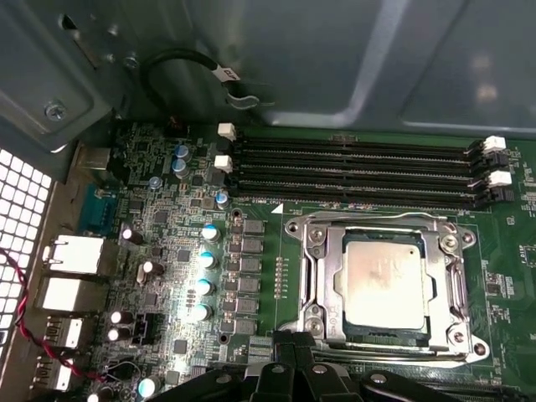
What gripper opening do I need for the shinier bare-metal cpu cover, in cm?
4.4

From this vantage point, how far off is the matt green circuit board, in cm?
18.2

Work out how far the shinier bare-metal cpu cover is from the camera's viewpoint. [cm]
16.5

If you stretched a string from the shinier bare-metal cpu cover at x=382, y=289 straight to the matt green circuit board at x=167, y=251, how long would it be, in cm?
11.5

